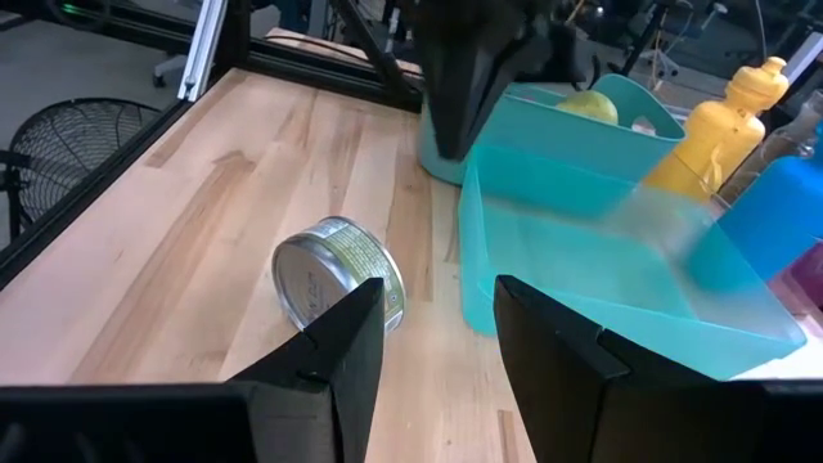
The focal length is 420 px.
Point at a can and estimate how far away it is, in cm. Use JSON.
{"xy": [332, 256], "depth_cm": 22.8}
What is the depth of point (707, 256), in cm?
40.2
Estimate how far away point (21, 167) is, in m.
0.909
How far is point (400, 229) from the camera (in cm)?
38.9
